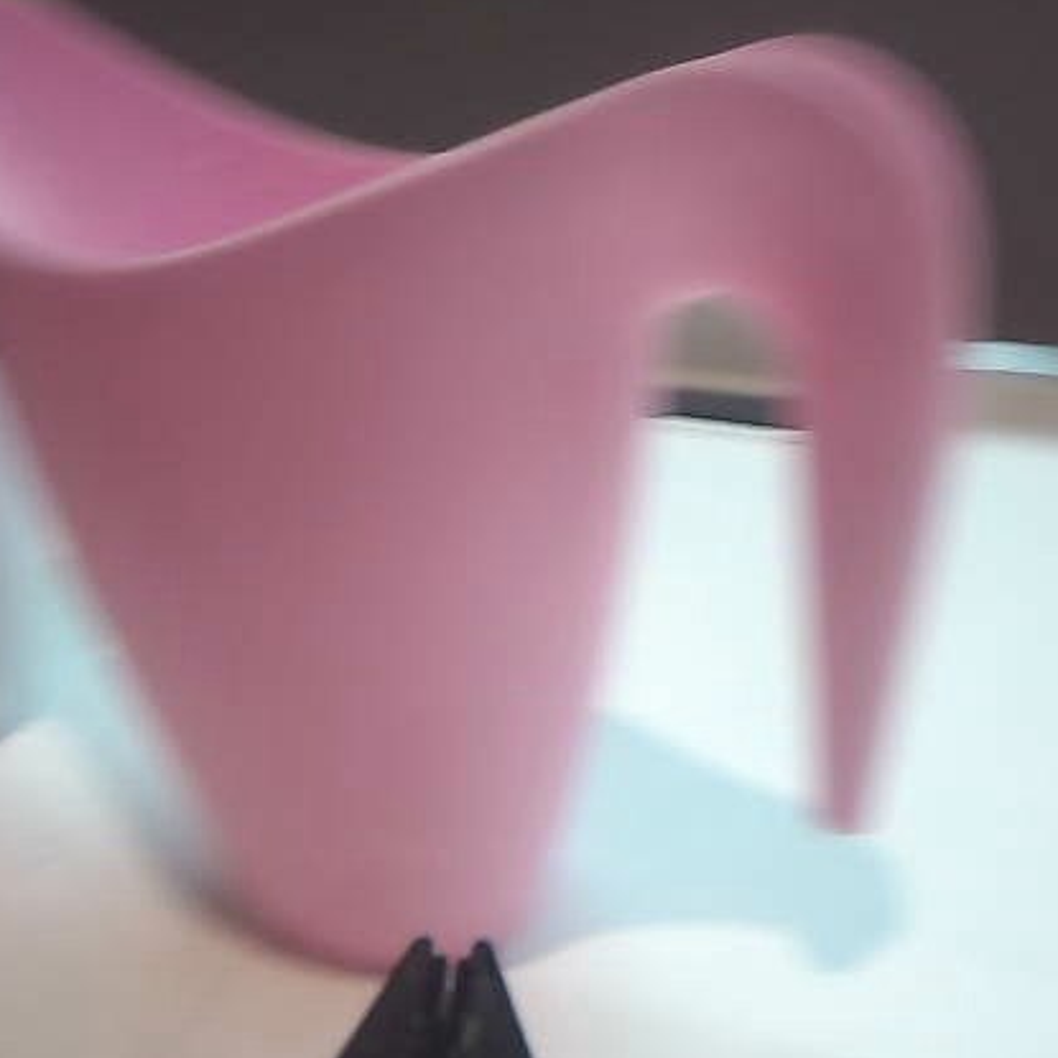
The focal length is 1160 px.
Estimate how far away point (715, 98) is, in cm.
18.0
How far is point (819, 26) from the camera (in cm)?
64.8
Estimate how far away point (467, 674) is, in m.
0.24
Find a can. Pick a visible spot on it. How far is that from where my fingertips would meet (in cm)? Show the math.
Where the fingertips would meet: at (454, 990), depth: about 9.6 cm
Can: at (373, 597), depth: about 21.9 cm
Forward = object depth - fingertip depth = 21.9 - 9.6 = 12.3 cm
Right of the fingertips: about -2.7 cm
Down from the fingertips: about -2.6 cm
Straight-line distance = sqrt(forward^2 + right^2 + down^2) = sqrt(12.3^2 + (-2.7)^2 + (-2.6)^2) = 12.9 cm
